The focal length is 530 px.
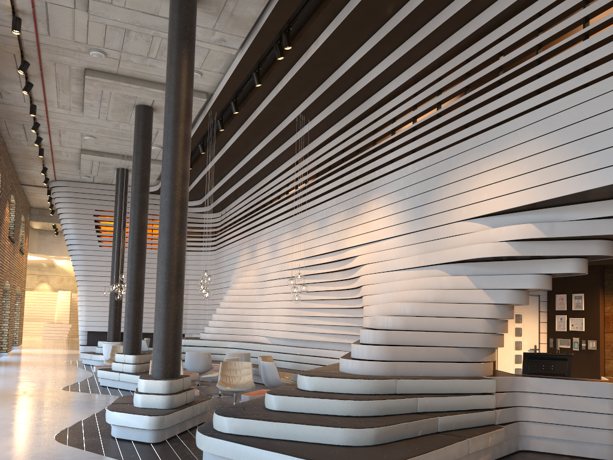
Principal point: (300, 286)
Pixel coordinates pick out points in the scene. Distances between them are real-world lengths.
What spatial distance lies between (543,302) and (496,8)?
4846mm

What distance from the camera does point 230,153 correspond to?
1361 centimetres

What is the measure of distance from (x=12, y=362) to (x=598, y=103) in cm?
1610

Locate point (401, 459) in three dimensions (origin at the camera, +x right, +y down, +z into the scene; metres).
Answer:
(0.87, 1.47, 4.50)

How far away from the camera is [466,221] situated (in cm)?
679

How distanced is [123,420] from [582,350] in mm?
6946

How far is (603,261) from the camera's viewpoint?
25.5 feet

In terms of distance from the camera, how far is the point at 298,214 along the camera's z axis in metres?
12.2

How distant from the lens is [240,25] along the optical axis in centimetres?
809

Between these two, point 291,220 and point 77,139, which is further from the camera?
point 77,139

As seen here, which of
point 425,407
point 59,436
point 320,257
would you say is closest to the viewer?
point 425,407

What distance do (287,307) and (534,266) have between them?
22.8ft

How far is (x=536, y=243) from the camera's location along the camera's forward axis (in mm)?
6026

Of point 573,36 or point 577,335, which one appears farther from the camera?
point 577,335

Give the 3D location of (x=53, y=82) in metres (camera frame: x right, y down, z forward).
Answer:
(-4.96, -4.12, 10.62)

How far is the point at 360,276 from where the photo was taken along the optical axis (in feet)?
31.2

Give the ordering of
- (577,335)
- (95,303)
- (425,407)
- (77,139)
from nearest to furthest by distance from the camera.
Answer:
1. (425,407)
2. (577,335)
3. (77,139)
4. (95,303)

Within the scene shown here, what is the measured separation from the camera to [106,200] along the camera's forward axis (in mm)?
18859

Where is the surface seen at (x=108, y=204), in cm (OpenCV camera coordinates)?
(-686, -295, 1887)

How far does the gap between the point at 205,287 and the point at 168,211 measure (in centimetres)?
425

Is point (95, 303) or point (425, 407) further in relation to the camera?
point (95, 303)

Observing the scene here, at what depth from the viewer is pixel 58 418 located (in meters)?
7.63

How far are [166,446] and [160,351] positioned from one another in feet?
4.18
